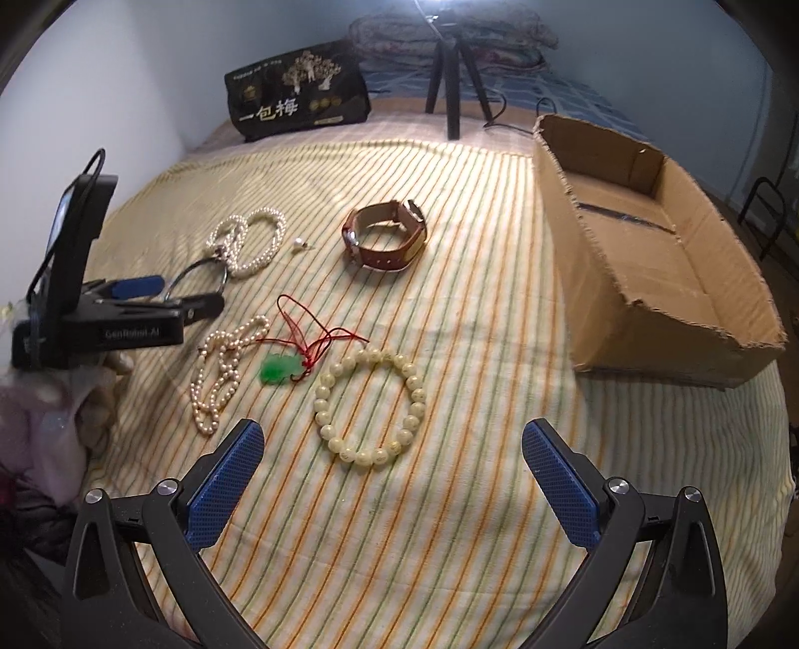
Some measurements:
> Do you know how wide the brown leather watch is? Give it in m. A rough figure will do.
0.05
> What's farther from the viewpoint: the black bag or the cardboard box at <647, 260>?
black bag
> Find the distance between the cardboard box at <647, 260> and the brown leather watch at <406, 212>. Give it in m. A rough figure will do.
0.20
